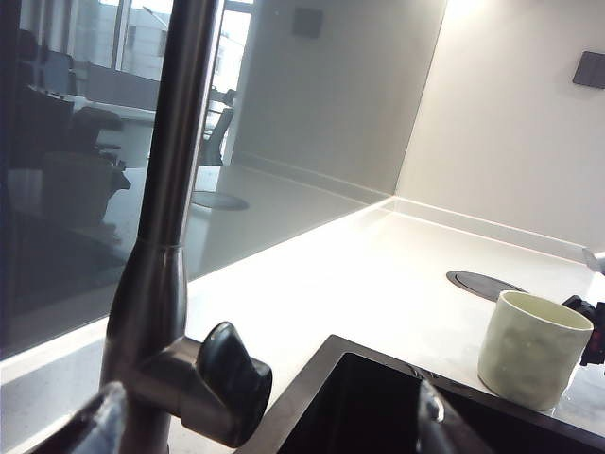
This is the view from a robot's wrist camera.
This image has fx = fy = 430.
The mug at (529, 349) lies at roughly 0.416 m from the camera.
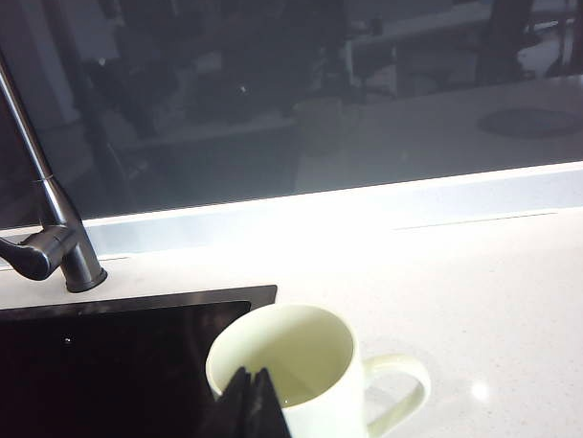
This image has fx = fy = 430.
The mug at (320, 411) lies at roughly 0.220 m from the camera.
